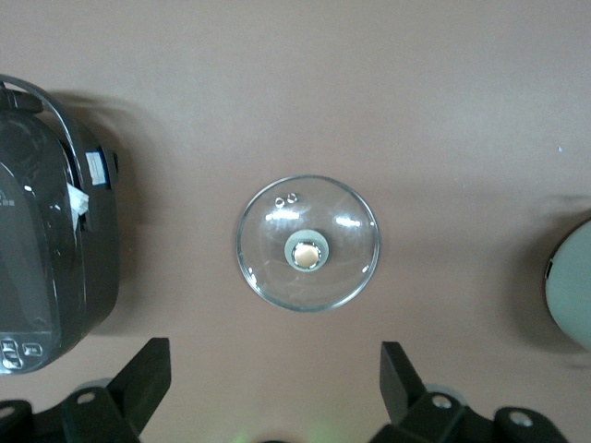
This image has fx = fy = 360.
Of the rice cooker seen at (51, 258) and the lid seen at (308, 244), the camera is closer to the rice cooker.
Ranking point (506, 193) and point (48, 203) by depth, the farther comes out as point (506, 193).
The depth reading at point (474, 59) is 54.1 cm.
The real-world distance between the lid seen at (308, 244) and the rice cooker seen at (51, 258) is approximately 33.9 cm.
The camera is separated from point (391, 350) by 14.2 cm.
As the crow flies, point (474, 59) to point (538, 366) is 54.8 cm.
